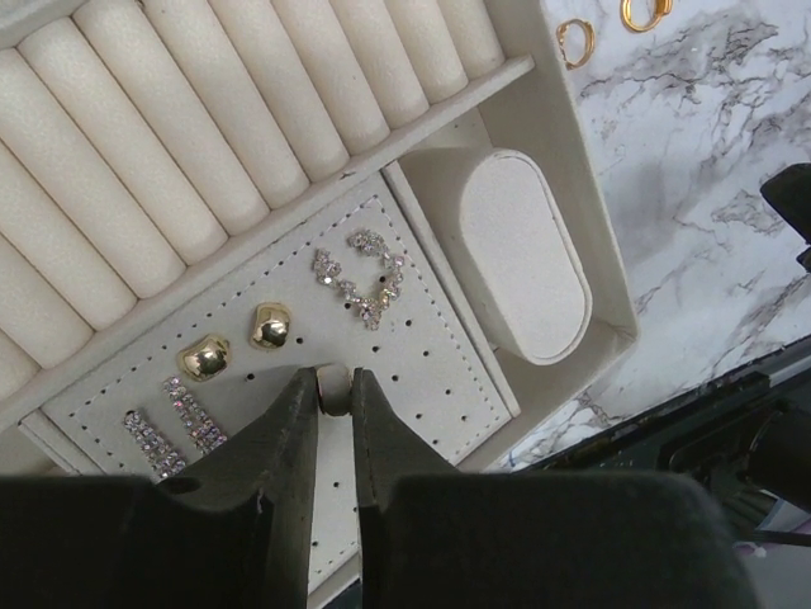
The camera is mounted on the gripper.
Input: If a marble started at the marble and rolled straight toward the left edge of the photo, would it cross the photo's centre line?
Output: yes
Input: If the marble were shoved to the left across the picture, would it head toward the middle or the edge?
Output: the middle
